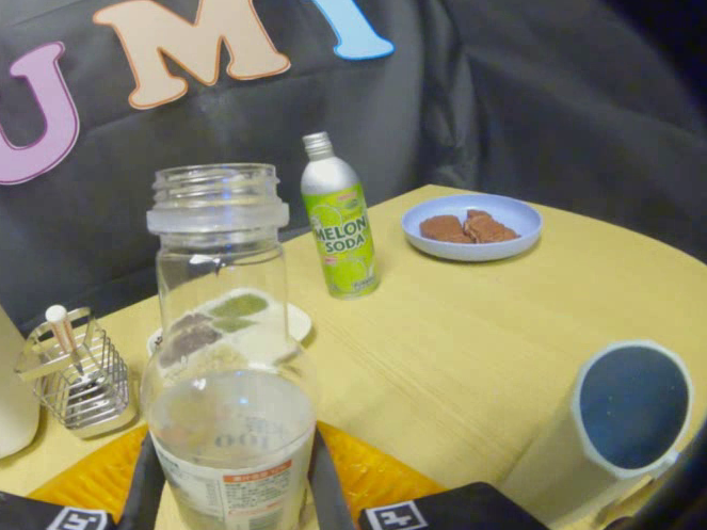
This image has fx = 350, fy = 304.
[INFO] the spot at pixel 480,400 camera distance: 228 millimeters.
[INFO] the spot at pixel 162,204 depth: 83 millimeters.
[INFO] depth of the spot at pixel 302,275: 454 millimeters.
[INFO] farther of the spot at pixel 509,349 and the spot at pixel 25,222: The spot at pixel 25,222.
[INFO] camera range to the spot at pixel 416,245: 457 millimeters.
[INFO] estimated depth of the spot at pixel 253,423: 89 millimeters.
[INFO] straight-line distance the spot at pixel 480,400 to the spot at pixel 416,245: 267 millimeters.
